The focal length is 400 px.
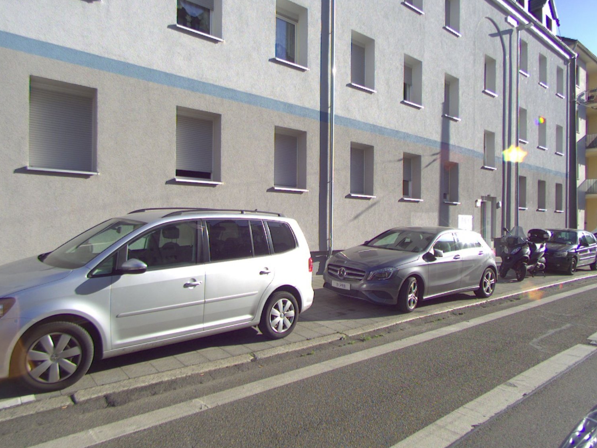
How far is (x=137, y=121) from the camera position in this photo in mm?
7410

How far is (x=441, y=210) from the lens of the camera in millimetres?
14428

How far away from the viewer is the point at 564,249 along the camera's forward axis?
42.3ft

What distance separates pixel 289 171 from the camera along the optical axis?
33.9ft

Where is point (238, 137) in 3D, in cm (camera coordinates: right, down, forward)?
(-137, -187, 886)

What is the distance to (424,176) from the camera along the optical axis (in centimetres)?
1372

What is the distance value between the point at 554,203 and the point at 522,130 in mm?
4621

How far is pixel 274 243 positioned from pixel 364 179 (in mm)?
7566

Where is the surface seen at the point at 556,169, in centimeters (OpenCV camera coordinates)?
(1365, -280, 2178)

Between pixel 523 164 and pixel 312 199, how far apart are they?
13.5 m

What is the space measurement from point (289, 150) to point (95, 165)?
15.9 feet

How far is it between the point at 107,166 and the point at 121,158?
30 cm

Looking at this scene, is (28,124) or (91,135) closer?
(28,124)

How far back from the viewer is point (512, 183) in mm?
18293

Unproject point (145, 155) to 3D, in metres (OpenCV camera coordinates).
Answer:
(-2.96, -1.28, 7.49)

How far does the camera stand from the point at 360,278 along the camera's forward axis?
700 cm

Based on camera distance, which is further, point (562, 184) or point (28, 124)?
point (562, 184)

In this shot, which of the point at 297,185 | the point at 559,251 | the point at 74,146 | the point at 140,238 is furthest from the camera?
the point at 559,251

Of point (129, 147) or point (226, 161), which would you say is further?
point (226, 161)

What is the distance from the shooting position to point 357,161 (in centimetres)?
1207

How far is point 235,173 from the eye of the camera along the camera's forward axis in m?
8.82

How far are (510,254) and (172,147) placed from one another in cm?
935

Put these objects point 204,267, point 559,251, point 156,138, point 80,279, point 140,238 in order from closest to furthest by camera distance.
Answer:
point 80,279 → point 140,238 → point 204,267 → point 156,138 → point 559,251
